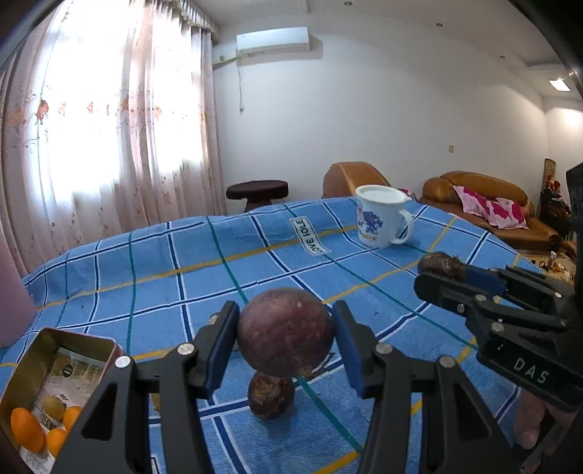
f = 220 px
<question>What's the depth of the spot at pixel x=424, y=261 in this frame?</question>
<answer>5 inches</answer>
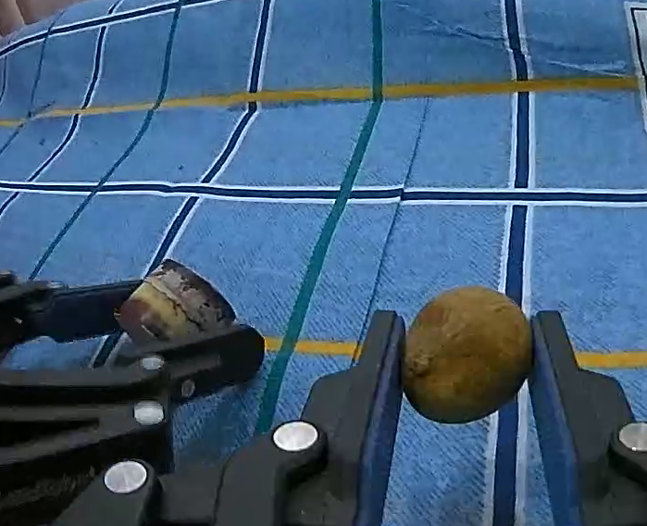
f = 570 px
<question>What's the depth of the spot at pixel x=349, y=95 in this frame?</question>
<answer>12 inches</answer>
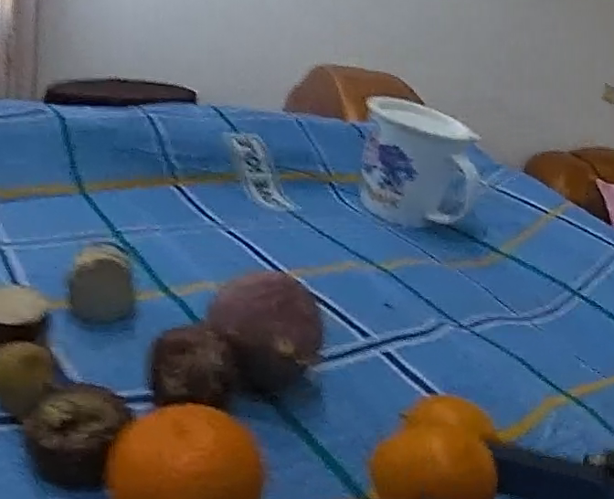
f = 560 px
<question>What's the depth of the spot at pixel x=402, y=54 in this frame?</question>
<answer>99 inches</answer>
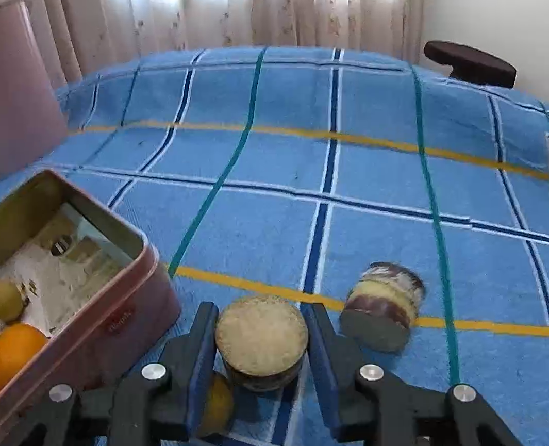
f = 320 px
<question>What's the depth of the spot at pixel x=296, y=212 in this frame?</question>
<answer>8 inches</answer>
